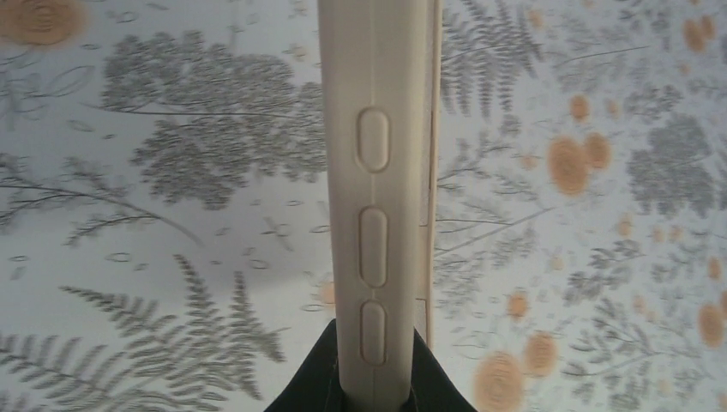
whether the point at <231, 48> is farther from the viewer than the point at <77, 308>
[A] Yes
[B] No
[A]
Which one is closer to the lens, the point at <620, 56> or the point at <317, 332>, in this image?
[A] the point at <317, 332>
[B] the point at <620, 56>
[A]
Length of the straight line joining the point at <226, 283> and the point at <620, 56>?
[A] 26.8 cm
[B] 38.7 cm
[B]
What depth does the camera see the point at <226, 283> at?
[A] 17.6 cm
[B] 10.5 cm
[A]
What distance separates the point at <549, 94> from the camera?
[A] 29.1 cm
[B] 19.2 cm
[A]
Please compute the straight-line distance between the point at <231, 48> and the point at <473, 383>.
[A] 23.6 cm
[B] 14.3 cm
[A]
